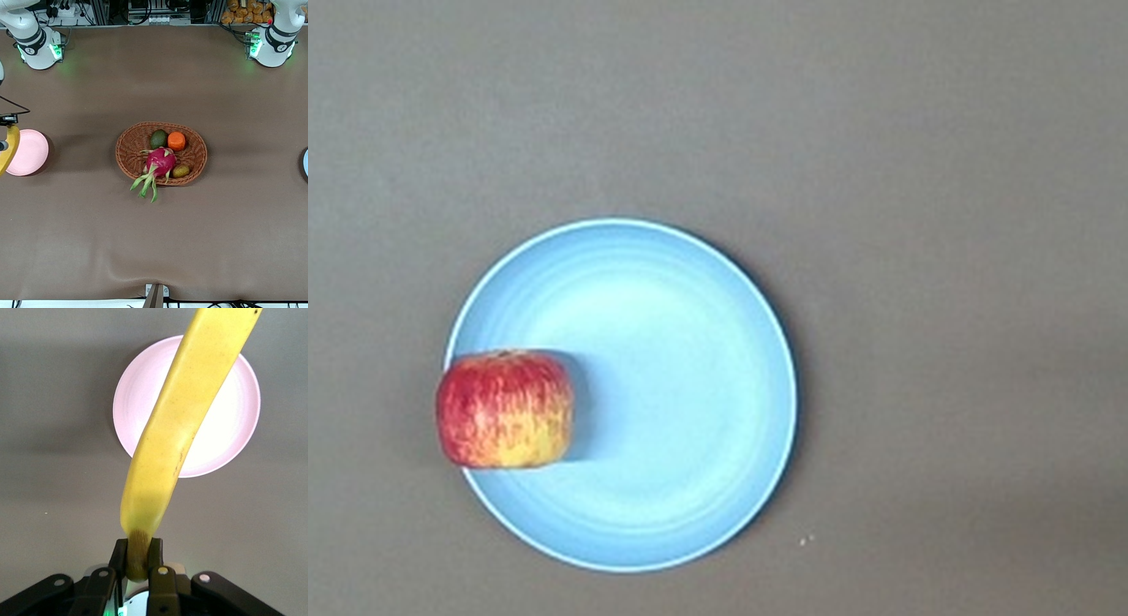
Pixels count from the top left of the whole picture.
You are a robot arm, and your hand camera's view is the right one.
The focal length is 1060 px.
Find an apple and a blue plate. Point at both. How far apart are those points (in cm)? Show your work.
Apple: at (505, 410), depth: about 54.8 cm
Blue plate: at (663, 399), depth: about 61.1 cm
Gap across the image: about 7.2 cm
Depth gap = 61.1 - 54.8 = 6.3 cm
Straight-line distance = sqrt(gap across the image^2 + depth gap^2) = sqrt(7.2^2 + 6.3^2) = 9.6 cm
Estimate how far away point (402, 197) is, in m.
0.602
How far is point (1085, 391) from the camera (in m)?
0.606
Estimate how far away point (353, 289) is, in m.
0.612
